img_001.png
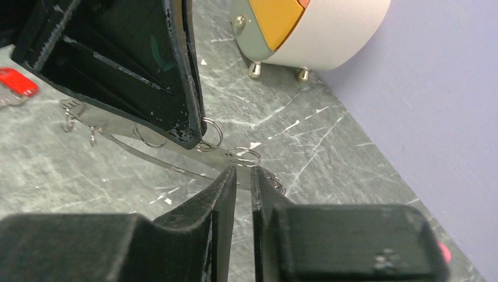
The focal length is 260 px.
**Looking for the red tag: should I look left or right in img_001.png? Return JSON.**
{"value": "left"}

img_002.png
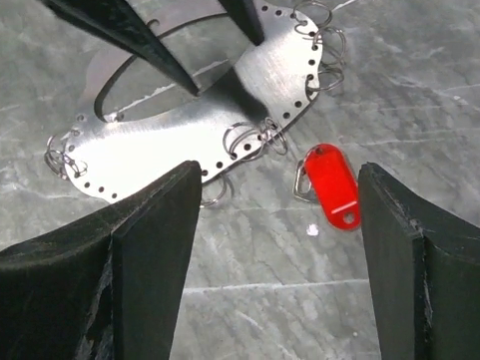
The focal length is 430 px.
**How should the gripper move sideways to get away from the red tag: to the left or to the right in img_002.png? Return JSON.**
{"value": "left"}

